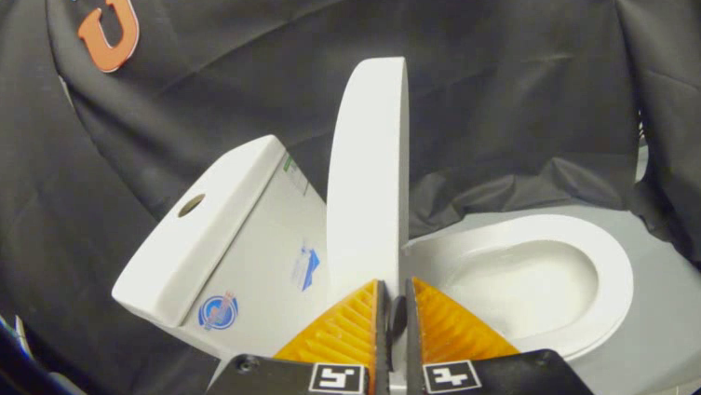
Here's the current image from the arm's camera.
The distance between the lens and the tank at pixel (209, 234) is 11.0 inches.
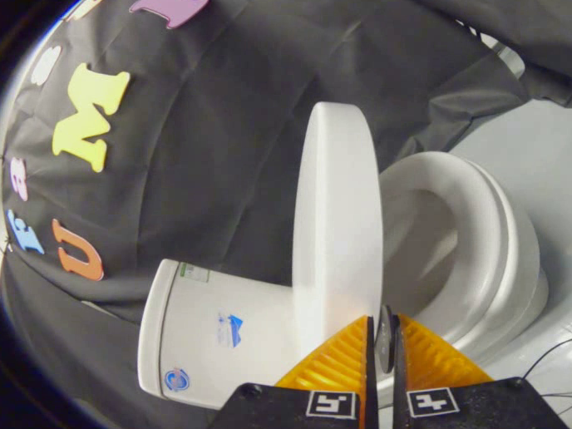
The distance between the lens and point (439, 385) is 2.4 inches.
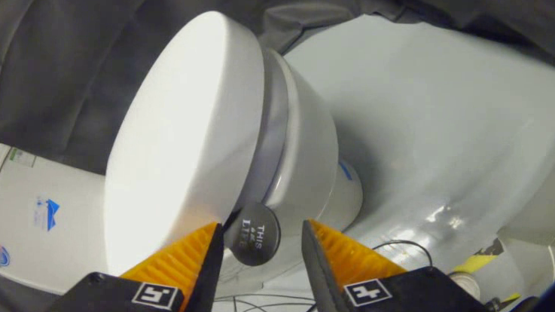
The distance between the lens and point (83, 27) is 19.6 inches.
